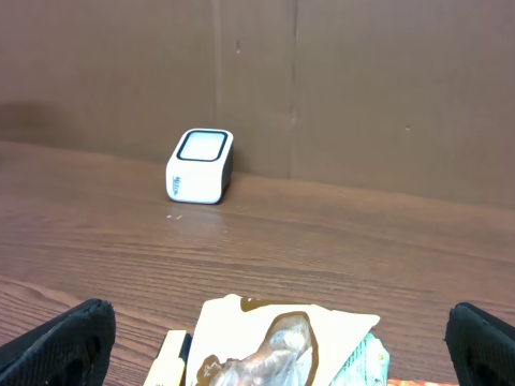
**Question:** depth from camera for the yellow marker @ (176,353)
A: 185 millimeters B: 128 millimeters C: 270 millimeters D: 88 millimeters
**Answer:** C

**Question:** how far left right up down to get on the yellow marker @ (176,353)
A: left: 83 millimeters, down: 156 millimeters B: right: 83 millimeters, down: 156 millimeters C: right: 83 millimeters, up: 156 millimeters D: left: 83 millimeters, up: 156 millimeters
**Answer:** A

